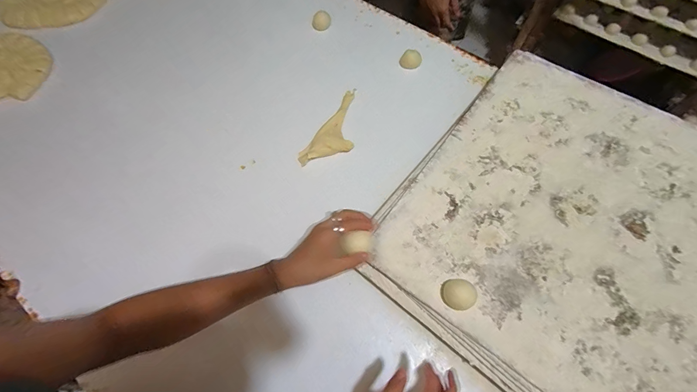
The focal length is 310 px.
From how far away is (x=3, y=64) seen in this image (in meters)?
0.813

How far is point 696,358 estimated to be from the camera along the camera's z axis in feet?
1.426

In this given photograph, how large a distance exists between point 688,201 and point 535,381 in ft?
1.368

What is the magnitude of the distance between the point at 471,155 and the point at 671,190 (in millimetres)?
342

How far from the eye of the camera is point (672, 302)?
18.37 inches

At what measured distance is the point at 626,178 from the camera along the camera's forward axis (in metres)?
0.550

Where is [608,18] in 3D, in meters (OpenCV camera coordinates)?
(1.014, -0.689, 1.203)

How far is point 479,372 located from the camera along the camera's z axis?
46.6cm

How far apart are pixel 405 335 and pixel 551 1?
4.753 ft

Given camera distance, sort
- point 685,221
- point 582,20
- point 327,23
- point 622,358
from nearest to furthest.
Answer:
point 622,358 < point 685,221 < point 327,23 < point 582,20

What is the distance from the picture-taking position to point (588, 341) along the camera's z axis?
1.478 feet

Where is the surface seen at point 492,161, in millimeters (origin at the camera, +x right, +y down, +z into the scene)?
(270, -63, 577)

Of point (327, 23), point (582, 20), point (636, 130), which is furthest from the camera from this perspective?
point (582, 20)

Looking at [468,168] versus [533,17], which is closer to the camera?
[468,168]

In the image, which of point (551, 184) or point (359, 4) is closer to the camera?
point (551, 184)

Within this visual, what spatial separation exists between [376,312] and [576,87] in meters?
0.604

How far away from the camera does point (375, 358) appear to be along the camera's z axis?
49.9cm

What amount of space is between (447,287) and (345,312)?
0.576ft

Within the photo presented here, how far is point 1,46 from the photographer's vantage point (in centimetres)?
84.1

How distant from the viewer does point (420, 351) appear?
0.500 m

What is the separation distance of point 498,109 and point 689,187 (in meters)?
0.344

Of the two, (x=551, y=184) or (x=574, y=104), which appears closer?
(x=551, y=184)

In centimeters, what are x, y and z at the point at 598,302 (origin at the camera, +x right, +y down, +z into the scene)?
(38.0, 16.2, 47.1)
